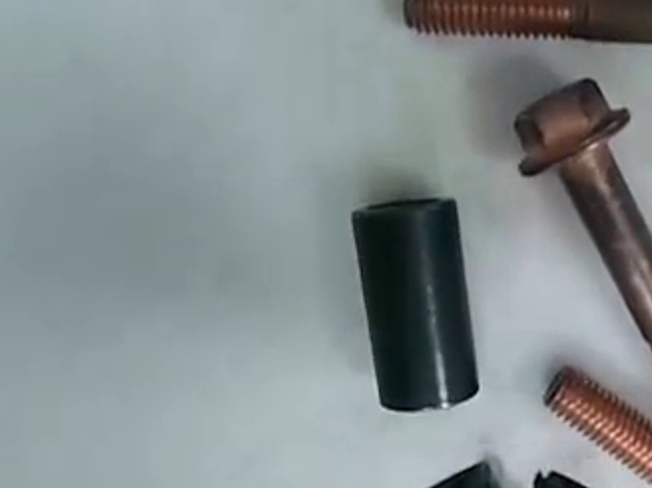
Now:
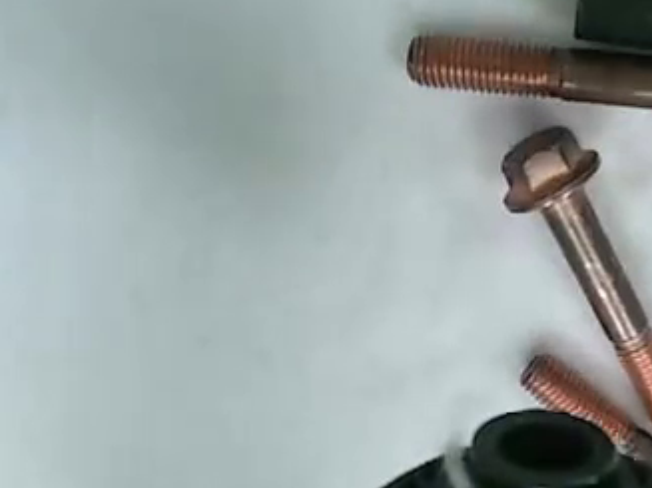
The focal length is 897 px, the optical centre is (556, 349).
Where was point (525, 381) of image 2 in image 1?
[550, 400]
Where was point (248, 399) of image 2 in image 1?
[197, 452]
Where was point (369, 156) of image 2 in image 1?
[355, 132]
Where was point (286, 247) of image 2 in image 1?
[251, 251]
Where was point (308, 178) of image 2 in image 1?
[280, 162]
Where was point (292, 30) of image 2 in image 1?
out of view
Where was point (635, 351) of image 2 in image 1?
out of view
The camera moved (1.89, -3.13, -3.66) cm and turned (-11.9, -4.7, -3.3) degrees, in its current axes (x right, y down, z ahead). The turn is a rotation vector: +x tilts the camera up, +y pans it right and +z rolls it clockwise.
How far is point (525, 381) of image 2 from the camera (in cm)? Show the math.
Same point in image 1: (550, 400)
Lens distortion: small
Corrected for the turn = (550, 400) rotated by (11.9, 4.7, 3.3) degrees = (627, 214)
Disparity in y = 214 - 381 = -167 px
Pixels from centre = 214 - 349 = -135 px
Depth = (focal length * move down - pixels from centre * move ahead) / disparity = (897 * (-3.13) - (-135) * (-3.66)) / (-167) = (-2807.61 - 494.1) / (-167) = -3301.71 / (-167) = 19.8 cm
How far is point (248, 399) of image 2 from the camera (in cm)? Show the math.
Same point in image 1: (197, 452)
Lens distortion: small
Corrected for the turn = (197, 452) rotated by (11.9, 4.7, 3.3) degrees = (280, 247)
Disparity in y = 247 - 399 = -152 px
Pixels from centre = 247 - 349 = -102 px
Depth = (focal length * move down - pixels from centre * move ahead) / disparity = (897 * (-3.13) - (-102) * (-3.66)) / (-152) = (-2807.61 - 373.32) / (-152) = -3180.93 / (-152) = 20.9 cm
